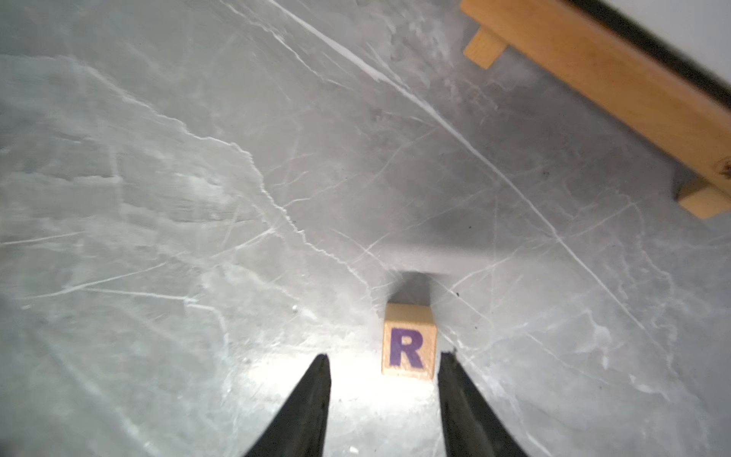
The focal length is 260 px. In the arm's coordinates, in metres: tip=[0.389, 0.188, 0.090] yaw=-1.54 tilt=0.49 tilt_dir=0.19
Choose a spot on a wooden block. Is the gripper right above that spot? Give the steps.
Wooden block: at (409, 329)
Where the gripper would land: (385, 322)
Offset right in the image: about 0.013 m
Offset up in the image: about -0.002 m
Image right, in the arm's axes = (cos(yaw), sin(yaw)) = (cos(-1.54), sin(-1.54)) = (0.031, -1.000)
Image up, in the arm's axes = (-sin(yaw), cos(yaw)) = (1.000, 0.031)
Move = offset right * image right + offset up * image up = 0.013 * (0.031, -1.000) + (-0.002) * (1.000, 0.031) = (-0.002, -0.013) m
Target = tip + move = (0.389, 0.188) + (-0.002, -0.013) = (0.387, 0.175) m
Distance to move = sqrt((-0.002)^2 + (-0.013)^2) = 0.013 m
Lined up (within 0.02 m)? 0.013 < 0.02, so yes
